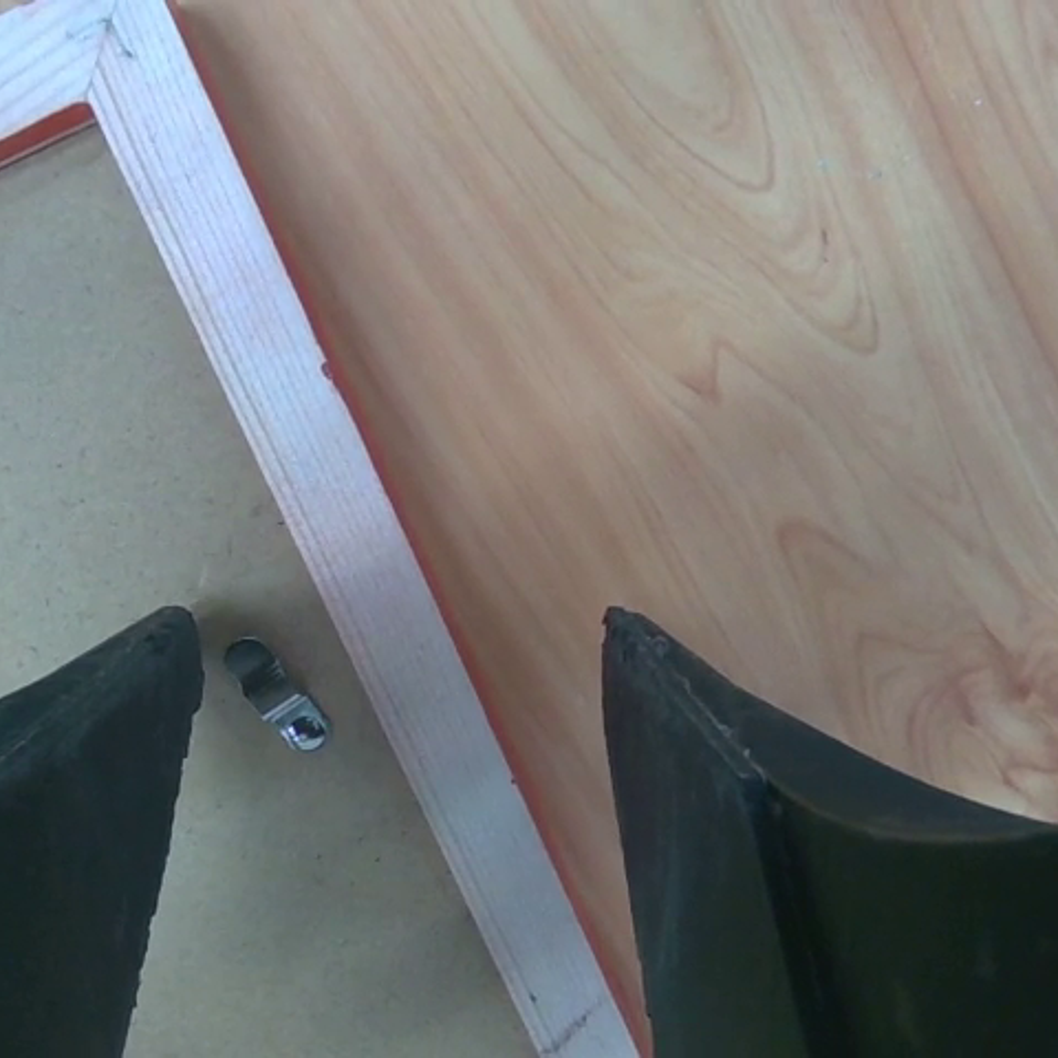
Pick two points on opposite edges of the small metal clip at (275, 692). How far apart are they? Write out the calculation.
Physical size ≈ 2.2 cm
Endpoints: (234, 644), (319, 745)
Size in the image = √((319 − 234)² + (745 − 644)²) = 132 px
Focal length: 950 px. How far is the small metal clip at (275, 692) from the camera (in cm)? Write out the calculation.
Depth = focal length × physical size ÷ size in the image = 950 × 2.2 ÷ 132 = 15.8 cm
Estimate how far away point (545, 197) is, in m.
0.150
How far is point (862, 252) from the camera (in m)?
0.151
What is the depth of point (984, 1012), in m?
0.050
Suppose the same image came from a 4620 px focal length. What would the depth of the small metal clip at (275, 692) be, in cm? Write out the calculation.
Depth = focal length × physical size ÷ size in the image = 4620 × 2.2 ÷ 132 = 77.0 cm
